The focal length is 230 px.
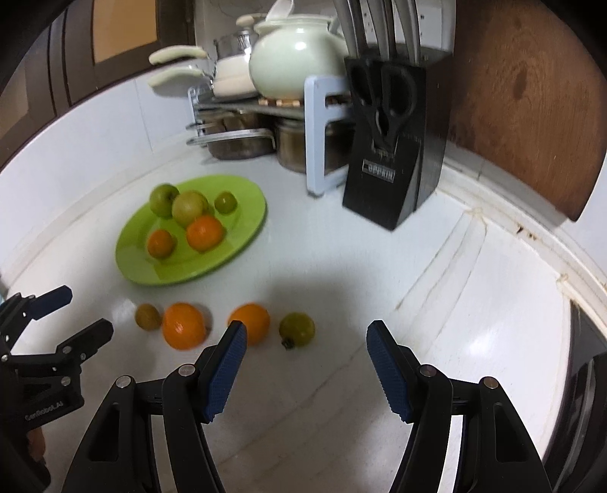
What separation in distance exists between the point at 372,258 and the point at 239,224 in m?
0.158

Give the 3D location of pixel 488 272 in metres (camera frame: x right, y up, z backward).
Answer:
(0.225, -0.014, -0.228)

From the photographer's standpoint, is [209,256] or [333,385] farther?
[209,256]

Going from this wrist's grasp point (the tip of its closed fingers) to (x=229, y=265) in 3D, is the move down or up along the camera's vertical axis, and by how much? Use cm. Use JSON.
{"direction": "up", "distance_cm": 3.2}

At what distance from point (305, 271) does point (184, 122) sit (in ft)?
1.672

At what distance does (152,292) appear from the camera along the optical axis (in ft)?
0.710

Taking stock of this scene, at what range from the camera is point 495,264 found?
0.774ft

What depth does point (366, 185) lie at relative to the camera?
26.2 cm

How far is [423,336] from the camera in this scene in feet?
0.598

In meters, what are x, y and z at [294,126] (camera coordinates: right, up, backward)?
(-0.019, 0.202, -0.309)

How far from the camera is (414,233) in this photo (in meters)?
0.273

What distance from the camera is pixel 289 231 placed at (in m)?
0.277

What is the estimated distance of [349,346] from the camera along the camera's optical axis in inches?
7.11

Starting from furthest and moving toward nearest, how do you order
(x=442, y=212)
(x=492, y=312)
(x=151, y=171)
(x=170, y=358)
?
(x=151, y=171), (x=442, y=212), (x=492, y=312), (x=170, y=358)

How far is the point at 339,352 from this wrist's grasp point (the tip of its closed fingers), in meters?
0.066

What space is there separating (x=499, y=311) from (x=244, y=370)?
26.6cm

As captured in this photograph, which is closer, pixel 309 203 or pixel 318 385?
pixel 318 385

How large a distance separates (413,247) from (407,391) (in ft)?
0.725

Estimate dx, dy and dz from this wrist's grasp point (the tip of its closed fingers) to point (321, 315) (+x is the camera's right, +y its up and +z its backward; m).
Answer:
(0.012, -0.011, -0.072)

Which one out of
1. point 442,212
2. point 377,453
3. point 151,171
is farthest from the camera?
point 151,171

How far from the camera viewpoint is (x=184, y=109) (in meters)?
0.422

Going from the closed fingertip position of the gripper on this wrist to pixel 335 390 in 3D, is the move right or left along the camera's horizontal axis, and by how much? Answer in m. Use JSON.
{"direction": "right", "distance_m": 0.020}

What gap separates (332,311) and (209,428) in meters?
0.145

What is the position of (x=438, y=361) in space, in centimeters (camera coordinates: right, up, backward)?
(11.3, -8.6, -16.5)

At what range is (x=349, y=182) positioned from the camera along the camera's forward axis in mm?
278

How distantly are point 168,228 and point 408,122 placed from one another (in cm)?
31.9
